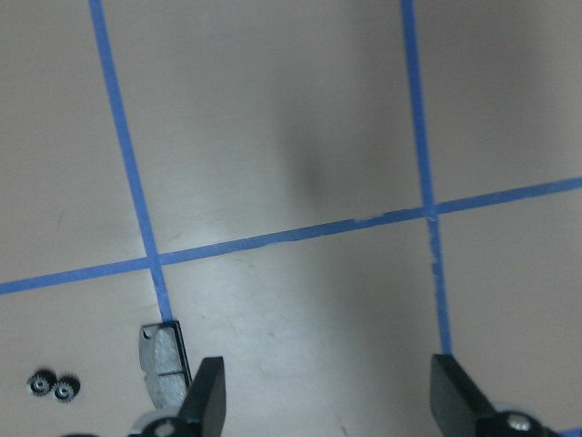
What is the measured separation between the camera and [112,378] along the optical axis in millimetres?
397

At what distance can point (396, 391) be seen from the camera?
40.0 cm

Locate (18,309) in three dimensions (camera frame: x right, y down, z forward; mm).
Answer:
(-251, 81, 383)

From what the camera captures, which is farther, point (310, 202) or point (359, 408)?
point (359, 408)

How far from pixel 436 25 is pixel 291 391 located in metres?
0.346

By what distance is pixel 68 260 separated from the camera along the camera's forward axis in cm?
37.6

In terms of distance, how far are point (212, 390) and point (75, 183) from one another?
29.8 cm

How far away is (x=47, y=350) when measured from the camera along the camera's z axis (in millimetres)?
391

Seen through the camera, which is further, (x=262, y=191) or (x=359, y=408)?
(x=359, y=408)

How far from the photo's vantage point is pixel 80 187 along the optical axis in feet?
1.194

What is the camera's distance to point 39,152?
0.358 m

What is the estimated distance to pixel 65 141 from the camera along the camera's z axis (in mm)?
357

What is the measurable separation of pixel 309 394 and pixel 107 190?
10.32 inches

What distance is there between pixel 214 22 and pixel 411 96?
17.2 centimetres

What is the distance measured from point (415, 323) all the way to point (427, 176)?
13.5cm

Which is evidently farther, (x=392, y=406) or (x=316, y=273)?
(x=392, y=406)

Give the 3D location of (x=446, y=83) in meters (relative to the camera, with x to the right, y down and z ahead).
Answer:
(0.127, -0.114, 0.350)

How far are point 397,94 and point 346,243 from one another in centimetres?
13.4

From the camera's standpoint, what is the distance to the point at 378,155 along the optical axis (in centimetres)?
36.1

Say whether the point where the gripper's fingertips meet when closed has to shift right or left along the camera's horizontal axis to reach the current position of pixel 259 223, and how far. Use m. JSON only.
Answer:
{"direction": "left", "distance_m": 0.042}

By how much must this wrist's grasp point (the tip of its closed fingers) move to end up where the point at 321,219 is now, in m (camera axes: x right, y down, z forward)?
(0.012, -0.058, 0.210)

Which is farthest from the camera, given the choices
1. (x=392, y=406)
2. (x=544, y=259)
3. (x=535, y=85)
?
(x=392, y=406)

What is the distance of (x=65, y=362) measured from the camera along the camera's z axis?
39.4cm

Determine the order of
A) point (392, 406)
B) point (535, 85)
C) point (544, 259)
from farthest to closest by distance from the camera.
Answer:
point (392, 406) > point (544, 259) > point (535, 85)

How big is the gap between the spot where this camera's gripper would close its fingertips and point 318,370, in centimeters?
25.0

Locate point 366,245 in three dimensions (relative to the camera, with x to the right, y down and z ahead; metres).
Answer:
(0.064, 0.022, 0.375)

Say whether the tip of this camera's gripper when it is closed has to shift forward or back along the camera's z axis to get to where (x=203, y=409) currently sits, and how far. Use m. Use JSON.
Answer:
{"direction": "back", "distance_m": 0.043}
